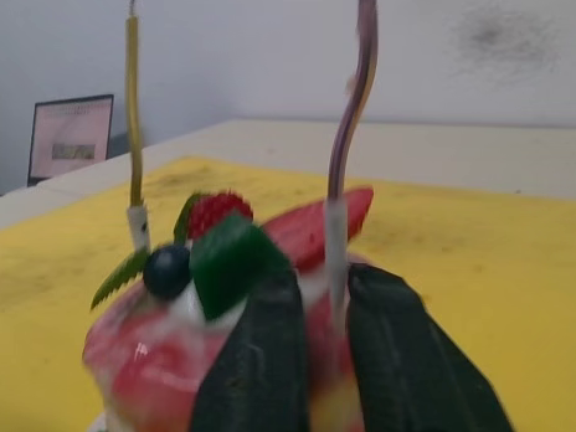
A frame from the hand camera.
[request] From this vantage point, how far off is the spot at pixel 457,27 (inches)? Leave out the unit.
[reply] 21.8
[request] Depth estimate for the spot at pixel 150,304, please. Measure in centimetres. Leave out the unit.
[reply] 12.3
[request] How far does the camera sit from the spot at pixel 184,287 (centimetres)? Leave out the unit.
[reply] 11.8
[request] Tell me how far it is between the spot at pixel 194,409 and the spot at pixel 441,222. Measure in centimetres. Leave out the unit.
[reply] 29.2
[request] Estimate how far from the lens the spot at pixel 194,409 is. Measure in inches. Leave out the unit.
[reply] 2.5
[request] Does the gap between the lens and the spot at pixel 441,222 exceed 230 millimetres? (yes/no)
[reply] Yes.
